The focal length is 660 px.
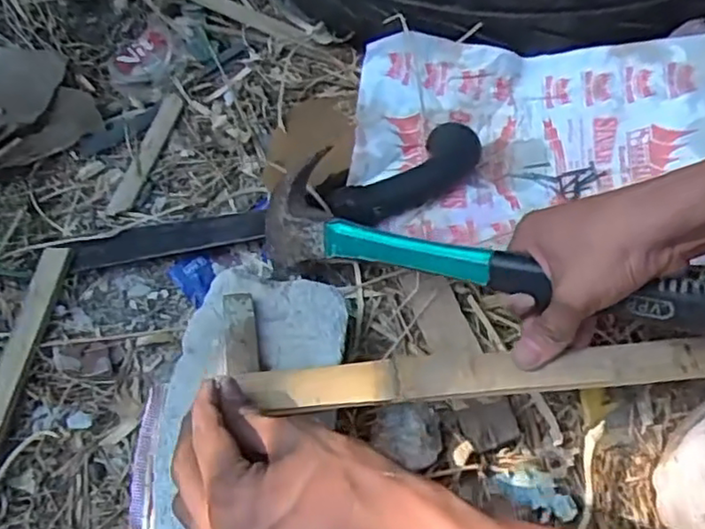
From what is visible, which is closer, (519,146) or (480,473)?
(480,473)

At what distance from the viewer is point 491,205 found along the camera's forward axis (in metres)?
0.518

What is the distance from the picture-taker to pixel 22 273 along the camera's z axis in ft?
1.722

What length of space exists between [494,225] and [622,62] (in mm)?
189

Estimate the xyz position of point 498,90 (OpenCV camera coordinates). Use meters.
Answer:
(0.126, -0.150, 0.566)

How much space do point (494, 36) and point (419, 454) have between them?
1.166 feet

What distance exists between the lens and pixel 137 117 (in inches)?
25.15

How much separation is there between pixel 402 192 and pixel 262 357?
0.185m

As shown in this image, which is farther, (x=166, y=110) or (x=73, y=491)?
(x=166, y=110)

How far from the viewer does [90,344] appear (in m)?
0.494

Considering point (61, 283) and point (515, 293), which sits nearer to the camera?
point (515, 293)

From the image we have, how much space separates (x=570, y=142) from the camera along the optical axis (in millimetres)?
554

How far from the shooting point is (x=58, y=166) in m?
0.602

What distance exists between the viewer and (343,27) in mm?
618

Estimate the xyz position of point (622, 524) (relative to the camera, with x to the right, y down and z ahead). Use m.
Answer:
(0.170, 0.163, 0.413)

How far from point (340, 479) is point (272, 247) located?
8.85 inches

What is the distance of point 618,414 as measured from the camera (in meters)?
0.440

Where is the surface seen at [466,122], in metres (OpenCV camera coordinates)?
(0.098, -0.121, 0.561)

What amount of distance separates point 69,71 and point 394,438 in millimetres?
521

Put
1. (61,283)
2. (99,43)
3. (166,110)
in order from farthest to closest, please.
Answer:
(99,43) → (166,110) → (61,283)

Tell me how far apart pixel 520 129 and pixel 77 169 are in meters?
0.396

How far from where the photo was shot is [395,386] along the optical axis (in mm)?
383

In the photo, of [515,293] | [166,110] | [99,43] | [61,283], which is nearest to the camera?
[515,293]
